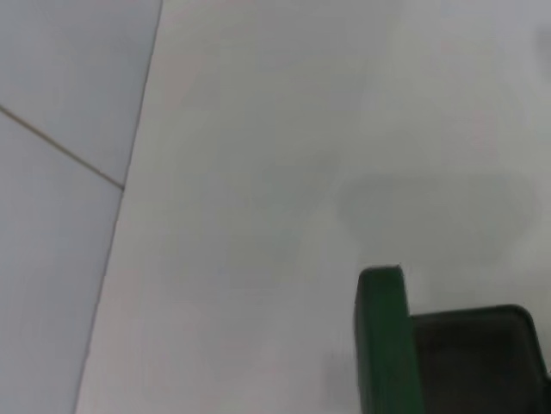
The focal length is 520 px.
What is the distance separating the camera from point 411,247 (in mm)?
302

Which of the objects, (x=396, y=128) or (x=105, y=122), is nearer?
(x=396, y=128)

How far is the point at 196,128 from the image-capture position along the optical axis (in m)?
0.44

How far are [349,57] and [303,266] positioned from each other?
6.35 inches

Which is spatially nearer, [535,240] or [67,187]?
[535,240]

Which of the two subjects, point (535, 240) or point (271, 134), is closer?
point (535, 240)

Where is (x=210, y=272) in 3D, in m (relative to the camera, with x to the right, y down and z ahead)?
(-0.042, 0.045, 0.368)

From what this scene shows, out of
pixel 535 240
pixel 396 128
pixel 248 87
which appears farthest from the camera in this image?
pixel 248 87

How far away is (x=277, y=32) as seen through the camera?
0.44 meters

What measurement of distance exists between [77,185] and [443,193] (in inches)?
10.43

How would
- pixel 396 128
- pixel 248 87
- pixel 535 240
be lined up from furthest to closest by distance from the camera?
pixel 248 87 > pixel 396 128 > pixel 535 240

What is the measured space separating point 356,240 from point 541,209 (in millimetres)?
101

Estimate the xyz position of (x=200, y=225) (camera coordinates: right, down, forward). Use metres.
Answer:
(-0.052, 0.012, 0.392)

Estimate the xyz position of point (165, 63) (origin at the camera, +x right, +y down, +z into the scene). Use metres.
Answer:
(-0.098, -0.138, 0.499)

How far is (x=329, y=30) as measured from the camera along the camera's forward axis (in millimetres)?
409

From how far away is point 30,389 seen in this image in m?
0.34

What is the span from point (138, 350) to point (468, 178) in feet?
0.81

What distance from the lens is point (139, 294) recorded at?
39.2 cm

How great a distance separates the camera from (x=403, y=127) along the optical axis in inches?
13.32

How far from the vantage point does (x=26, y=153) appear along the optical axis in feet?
1.21

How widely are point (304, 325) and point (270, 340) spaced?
2.4 centimetres

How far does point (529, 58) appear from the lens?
0.31m

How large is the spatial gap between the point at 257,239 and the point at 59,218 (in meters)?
0.15
